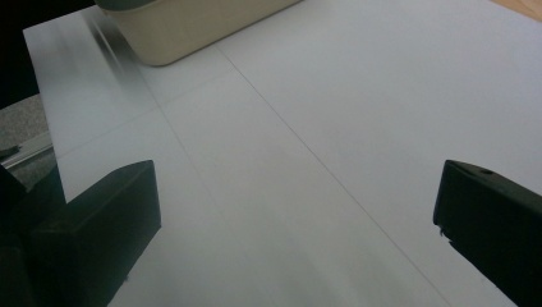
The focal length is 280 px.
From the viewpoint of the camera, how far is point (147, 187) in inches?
3.14

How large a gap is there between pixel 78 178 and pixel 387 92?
30.1 centimetres

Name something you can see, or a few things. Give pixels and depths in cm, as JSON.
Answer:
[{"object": "tub", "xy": [192, 32], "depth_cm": 30.1}]

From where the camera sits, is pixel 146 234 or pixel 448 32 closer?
pixel 146 234

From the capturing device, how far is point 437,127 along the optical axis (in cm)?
24.5

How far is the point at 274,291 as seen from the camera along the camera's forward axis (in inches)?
7.39

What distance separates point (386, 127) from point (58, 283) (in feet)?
0.82

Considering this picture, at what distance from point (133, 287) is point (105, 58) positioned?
274 mm

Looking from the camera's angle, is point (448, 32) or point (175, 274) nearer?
point (175, 274)

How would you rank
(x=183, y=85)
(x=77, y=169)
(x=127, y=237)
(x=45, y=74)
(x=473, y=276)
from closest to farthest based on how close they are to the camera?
(x=127, y=237)
(x=473, y=276)
(x=77, y=169)
(x=183, y=85)
(x=45, y=74)

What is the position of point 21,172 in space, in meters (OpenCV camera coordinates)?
(-0.925, 0.070, 1.023)

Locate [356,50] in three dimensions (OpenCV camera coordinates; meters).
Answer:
(0.095, -0.113, 0.307)

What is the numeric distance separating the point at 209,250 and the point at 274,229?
0.05 meters

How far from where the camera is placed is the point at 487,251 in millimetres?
72

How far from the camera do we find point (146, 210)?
78mm

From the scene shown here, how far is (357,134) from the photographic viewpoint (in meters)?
0.25

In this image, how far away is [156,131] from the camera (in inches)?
10.65

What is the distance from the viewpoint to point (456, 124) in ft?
0.80
